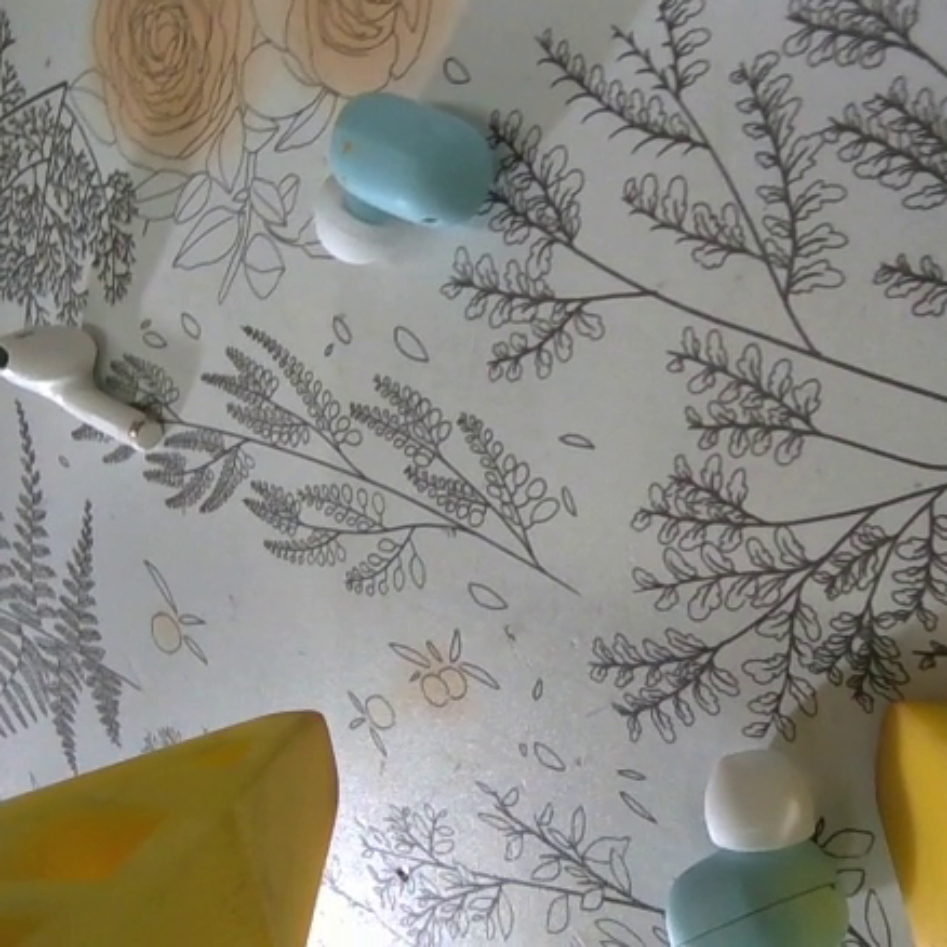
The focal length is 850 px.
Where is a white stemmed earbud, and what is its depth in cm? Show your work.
Position in the image: (78, 383)
Endpoints: (64, 410), (98, 349)
Span in pixels = √((98 - 64)² + (410 - 349)²) = 70 px
Actual span ≈ 1.2 cm
Distance from the camera = focal length × actual span / span in pixels = 850 × 1.2 / 70 = 14.6 cm
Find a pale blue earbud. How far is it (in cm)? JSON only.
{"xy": [762, 870], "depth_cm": 9.5}
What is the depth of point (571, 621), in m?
0.112
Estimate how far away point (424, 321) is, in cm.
11.8
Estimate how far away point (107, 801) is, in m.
0.071
